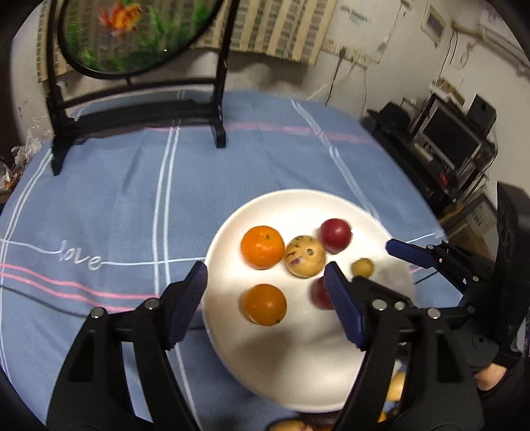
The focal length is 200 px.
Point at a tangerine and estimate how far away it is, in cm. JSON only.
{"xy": [262, 247], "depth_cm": 19.2}
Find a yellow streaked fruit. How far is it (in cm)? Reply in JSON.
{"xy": [305, 256], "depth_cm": 19.8}
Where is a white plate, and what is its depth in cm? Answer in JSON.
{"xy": [298, 381], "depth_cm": 13.8}
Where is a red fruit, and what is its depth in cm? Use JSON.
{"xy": [320, 293], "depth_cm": 18.4}
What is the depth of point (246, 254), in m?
0.194
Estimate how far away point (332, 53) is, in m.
0.801
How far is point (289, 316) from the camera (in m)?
0.184
